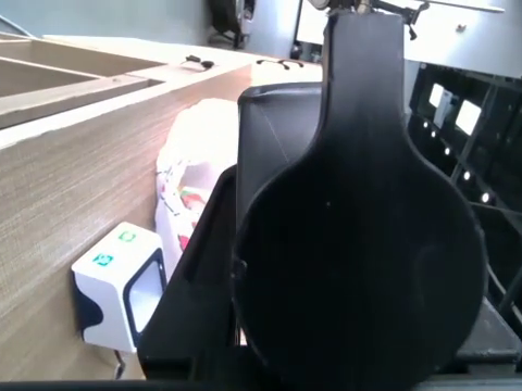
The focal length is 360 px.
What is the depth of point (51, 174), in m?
0.301
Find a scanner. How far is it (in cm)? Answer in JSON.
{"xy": [117, 292], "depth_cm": 35.0}
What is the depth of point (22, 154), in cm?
26.6
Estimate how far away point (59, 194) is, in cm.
31.6
